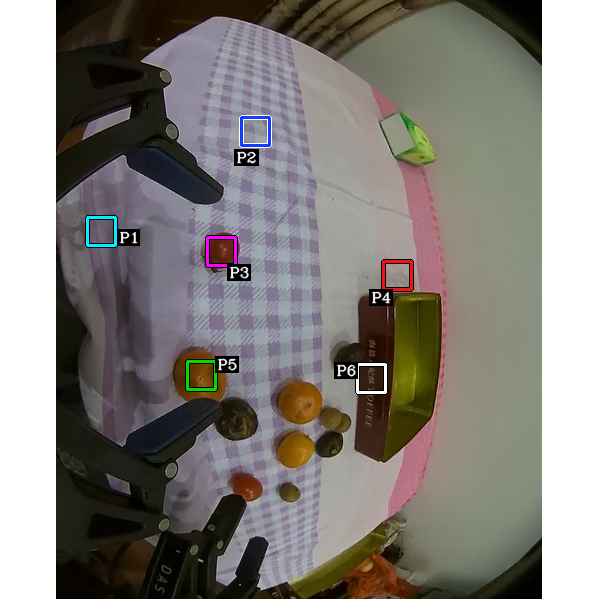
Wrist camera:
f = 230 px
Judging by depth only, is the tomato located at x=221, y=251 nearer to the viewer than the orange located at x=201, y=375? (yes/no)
No
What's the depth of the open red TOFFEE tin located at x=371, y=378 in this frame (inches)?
10.2 inches
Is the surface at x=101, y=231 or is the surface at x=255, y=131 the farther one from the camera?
The surface at x=255, y=131
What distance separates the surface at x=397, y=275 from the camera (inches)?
13.2 inches
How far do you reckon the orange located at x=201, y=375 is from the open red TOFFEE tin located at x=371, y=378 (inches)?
8.1 inches
